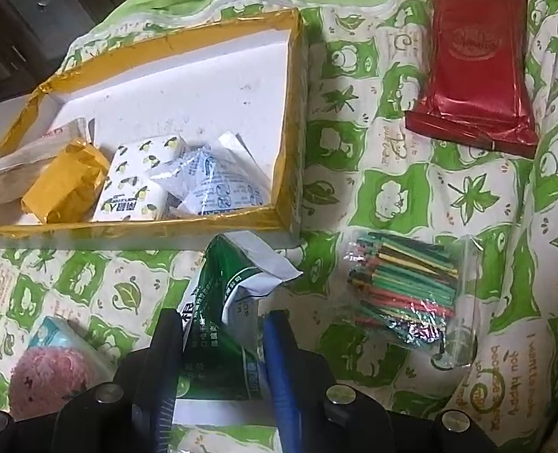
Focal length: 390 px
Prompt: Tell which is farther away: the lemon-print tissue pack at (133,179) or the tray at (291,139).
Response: The lemon-print tissue pack.

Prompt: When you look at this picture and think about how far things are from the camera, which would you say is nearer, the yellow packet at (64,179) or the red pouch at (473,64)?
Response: The red pouch.

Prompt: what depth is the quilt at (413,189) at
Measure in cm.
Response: 19.8 cm.

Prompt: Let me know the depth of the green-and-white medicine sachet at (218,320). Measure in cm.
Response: 12.1 cm.

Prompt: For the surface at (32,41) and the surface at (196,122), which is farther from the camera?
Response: The surface at (32,41).

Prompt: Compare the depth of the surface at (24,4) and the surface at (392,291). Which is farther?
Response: The surface at (24,4).

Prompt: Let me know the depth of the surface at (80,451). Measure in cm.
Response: 5.4 cm.

